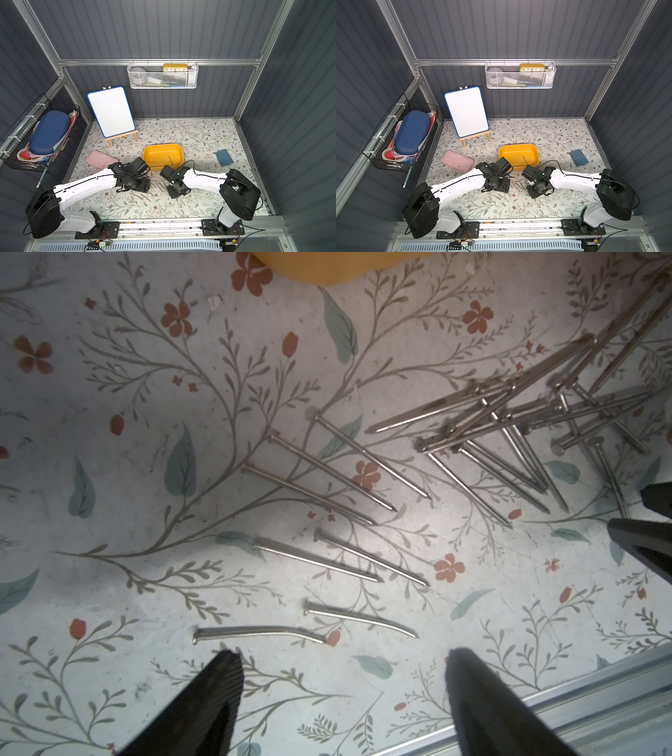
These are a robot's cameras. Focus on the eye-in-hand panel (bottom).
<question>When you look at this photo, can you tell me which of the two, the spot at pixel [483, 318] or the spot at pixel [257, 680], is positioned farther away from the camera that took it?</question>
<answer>the spot at pixel [257, 680]</answer>
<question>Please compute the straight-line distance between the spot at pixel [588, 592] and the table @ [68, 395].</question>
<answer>around 29.8 cm</answer>
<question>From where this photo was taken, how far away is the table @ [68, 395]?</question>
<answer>around 12.0 cm</answer>
